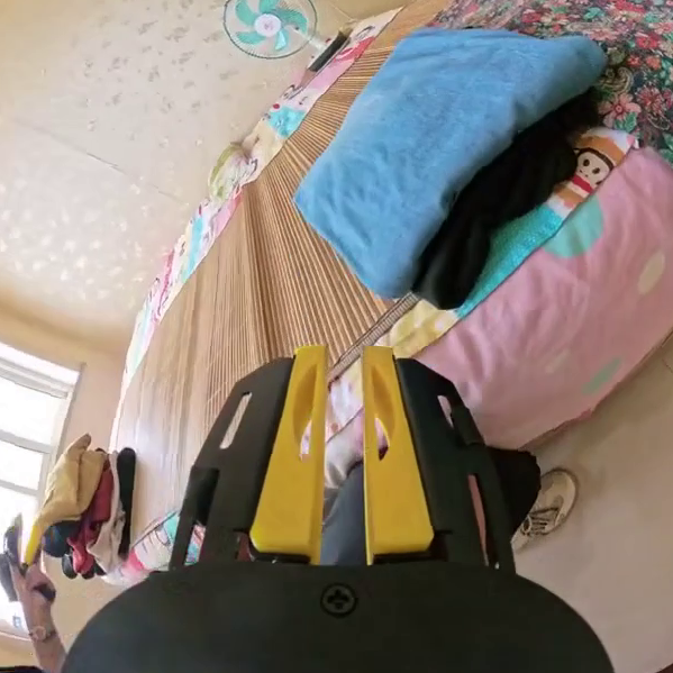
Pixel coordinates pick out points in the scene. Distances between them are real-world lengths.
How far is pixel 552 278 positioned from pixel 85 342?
236.4 cm

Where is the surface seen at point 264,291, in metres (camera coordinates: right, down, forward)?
(-0.103, -0.065, 0.441)

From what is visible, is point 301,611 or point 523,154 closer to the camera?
point 301,611

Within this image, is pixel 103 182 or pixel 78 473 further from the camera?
pixel 103 182

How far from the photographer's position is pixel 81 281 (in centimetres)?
146.7

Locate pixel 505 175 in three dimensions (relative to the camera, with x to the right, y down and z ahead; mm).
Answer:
(99, -96, 157)

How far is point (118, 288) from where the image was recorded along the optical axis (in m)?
1.58

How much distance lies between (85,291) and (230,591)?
2.12m

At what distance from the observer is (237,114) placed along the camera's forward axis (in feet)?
3.75

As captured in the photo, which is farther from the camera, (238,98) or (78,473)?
(238,98)

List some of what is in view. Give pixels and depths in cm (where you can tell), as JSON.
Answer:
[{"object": "black garment", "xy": [496, 200], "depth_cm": 16.3}, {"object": "folded blue jeans", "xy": [438, 143]}]

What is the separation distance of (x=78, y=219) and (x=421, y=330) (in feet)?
5.98

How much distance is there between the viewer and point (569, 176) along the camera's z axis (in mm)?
146

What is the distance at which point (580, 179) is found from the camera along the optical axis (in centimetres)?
14.2

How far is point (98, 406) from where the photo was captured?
1.56 metres

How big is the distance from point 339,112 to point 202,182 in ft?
3.46

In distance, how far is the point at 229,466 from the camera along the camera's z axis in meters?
0.07

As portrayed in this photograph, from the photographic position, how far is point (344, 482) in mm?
267
